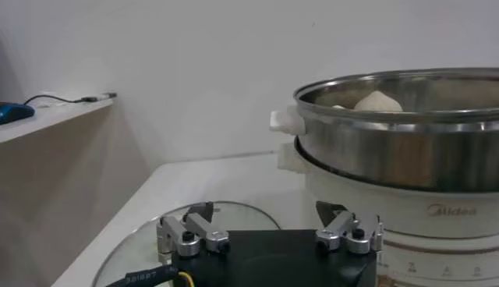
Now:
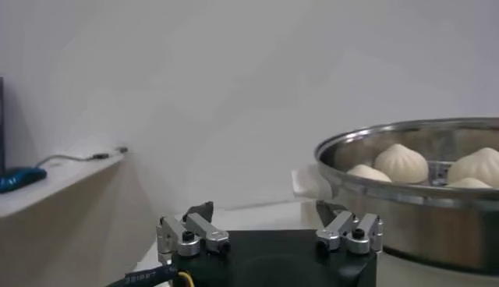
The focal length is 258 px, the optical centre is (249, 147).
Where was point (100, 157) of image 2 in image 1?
[88, 100]
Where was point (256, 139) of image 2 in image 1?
[245, 89]
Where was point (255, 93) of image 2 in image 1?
[245, 42]
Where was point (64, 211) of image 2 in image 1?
[55, 154]
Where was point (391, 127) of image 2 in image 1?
[371, 77]
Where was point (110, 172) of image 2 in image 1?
[99, 117]
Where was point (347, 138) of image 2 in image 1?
[328, 85]
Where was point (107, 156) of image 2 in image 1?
[96, 100]
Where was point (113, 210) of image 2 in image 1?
[103, 155]
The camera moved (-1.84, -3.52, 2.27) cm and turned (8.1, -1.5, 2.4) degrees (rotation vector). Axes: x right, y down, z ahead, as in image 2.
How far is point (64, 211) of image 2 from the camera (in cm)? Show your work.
In image 1: (55, 154)
Lens distortion: small
Corrected for the turn = (55, 154) rotated by (-8.1, 1.5, -2.4) degrees = (64, 198)
Parallax in y = 198 - 211 = -13 px
Pixels from centre = 198 - 147 = 51 px
Depth = (focal length * move down - pixels from centre * move ahead) / parallax = (258 * (-3.52) - 51 * 2.27) / (-13) = (-908.16 - 115.77) / (-13) = -1023.93 / (-13) = 78.8 cm
